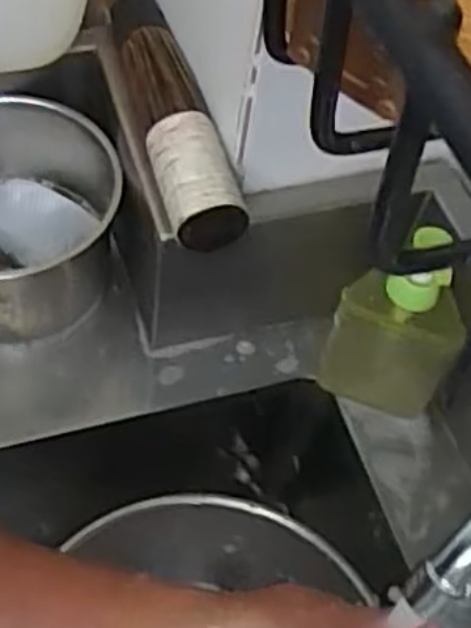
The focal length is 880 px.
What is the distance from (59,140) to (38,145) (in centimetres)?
1.9

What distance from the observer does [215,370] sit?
718 millimetres

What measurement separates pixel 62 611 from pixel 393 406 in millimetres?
360

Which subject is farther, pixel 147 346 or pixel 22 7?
pixel 147 346

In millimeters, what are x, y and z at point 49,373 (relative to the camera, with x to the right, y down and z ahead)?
(-148, 46, 701)

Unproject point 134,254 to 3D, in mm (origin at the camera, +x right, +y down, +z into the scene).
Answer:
(-95, -56, 821)

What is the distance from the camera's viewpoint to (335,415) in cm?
73.7

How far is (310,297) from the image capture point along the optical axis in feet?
2.409

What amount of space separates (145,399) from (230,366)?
2.92 inches

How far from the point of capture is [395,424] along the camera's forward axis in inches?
28.09

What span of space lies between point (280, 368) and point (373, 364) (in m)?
0.075

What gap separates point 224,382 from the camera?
71.6cm

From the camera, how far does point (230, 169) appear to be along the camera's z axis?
1.941 feet

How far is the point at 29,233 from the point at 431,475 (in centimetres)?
36.8

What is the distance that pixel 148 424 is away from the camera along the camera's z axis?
2.266 feet

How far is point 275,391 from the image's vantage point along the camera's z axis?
0.725 meters

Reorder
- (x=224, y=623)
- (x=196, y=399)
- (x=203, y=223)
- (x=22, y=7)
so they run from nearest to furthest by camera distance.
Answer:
(x=224, y=623)
(x=203, y=223)
(x=22, y=7)
(x=196, y=399)

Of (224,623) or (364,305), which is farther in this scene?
(364,305)

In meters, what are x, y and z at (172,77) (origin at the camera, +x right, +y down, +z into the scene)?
(-0.046, -0.170, 0.622)

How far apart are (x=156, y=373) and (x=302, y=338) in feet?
0.407

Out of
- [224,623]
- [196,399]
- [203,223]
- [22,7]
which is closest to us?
[224,623]

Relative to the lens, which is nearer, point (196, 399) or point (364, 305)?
point (364, 305)

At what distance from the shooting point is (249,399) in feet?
2.336
